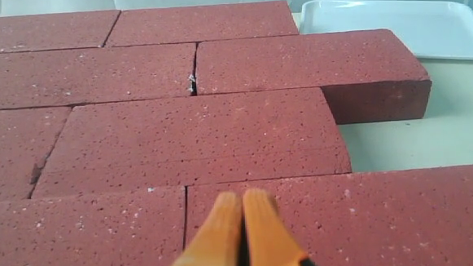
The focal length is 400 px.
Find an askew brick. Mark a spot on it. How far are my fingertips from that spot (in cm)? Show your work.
Where the fingertips would meet: pixel (244, 220), depth ~ 12.0 cm
Askew brick: pixel (197, 139), depth ~ 33.4 cm
Forward = object depth - fingertip depth = 33.4 - 12.0 = 21.4 cm
Right of the fingertips ~ -4.0 cm
Down from the fingertips ~ -1.0 cm
Total distance = sqrt(forward**2 + right**2 + down**2) = sqrt(21.4**2 + (-4.0)**2 + (-1.0)**2) = 21.8 cm
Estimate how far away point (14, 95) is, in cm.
40.1
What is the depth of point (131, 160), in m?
0.318
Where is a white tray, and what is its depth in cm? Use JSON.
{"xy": [435, 28], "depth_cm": 59.0}
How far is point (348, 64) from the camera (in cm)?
42.3
